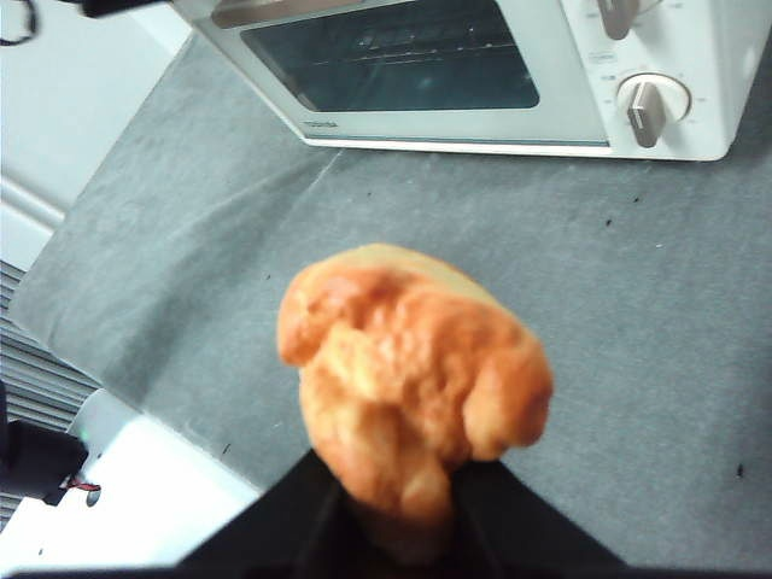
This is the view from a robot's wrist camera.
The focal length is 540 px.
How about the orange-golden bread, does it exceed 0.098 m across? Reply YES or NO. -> NO.
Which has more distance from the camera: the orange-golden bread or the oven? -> oven
